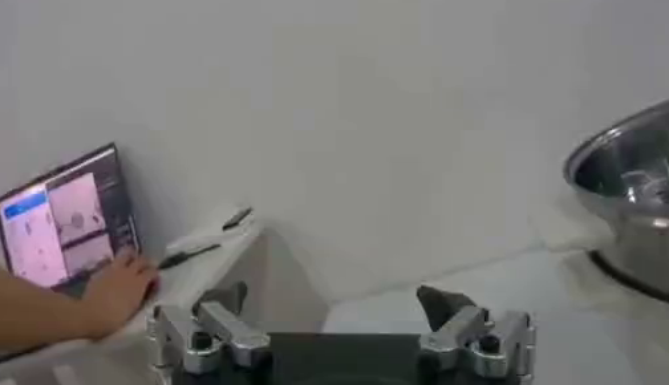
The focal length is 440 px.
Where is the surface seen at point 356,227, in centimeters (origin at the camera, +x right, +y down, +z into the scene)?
(3.9, 6.4, 80.2)

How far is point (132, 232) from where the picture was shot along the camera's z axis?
2.661 ft

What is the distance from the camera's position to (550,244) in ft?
1.124

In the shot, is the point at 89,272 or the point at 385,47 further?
the point at 89,272

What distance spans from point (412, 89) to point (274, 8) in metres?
0.262

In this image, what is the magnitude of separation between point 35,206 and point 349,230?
64.6 cm

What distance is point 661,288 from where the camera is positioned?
301 mm

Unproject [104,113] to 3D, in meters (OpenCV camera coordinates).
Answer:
(-0.452, -0.155, 0.830)

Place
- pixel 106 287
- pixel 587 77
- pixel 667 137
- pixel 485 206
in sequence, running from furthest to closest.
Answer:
pixel 485 206, pixel 587 77, pixel 106 287, pixel 667 137

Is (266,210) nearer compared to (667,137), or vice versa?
(667,137)

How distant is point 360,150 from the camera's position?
2.479 ft

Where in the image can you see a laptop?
(68, 215)

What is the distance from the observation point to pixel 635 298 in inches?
12.97

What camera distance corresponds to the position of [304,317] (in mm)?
859

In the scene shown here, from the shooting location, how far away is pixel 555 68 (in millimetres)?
655

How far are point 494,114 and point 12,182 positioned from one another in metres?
0.994

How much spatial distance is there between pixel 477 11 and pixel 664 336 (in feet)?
1.611

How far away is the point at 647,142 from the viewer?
44.8 centimetres
